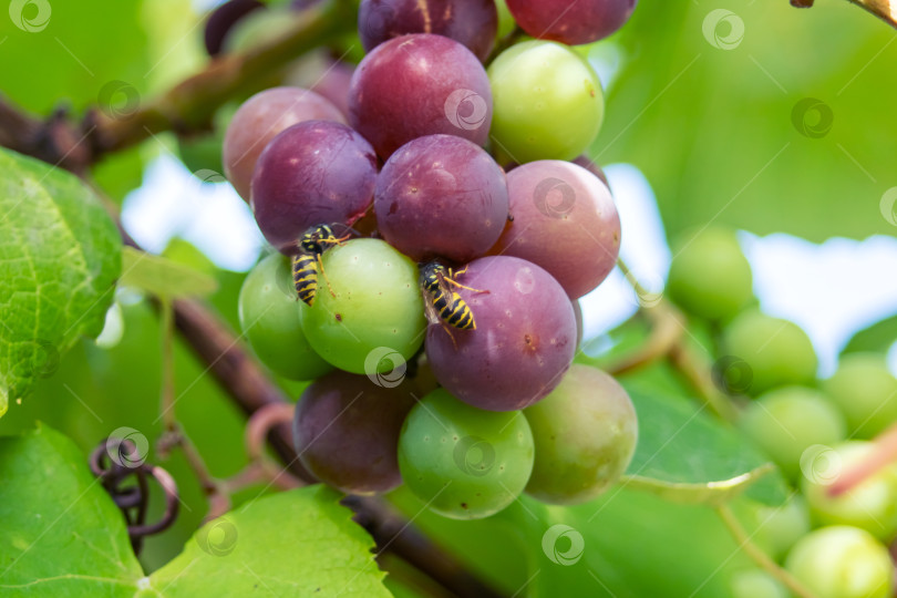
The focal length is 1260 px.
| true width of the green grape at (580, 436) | 21 millimeters |
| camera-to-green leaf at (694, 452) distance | 237 millimeters |
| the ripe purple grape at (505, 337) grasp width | 21 millimeters |
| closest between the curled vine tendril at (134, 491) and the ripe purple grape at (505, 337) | The ripe purple grape |
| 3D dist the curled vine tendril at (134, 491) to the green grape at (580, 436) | 76 millimeters |
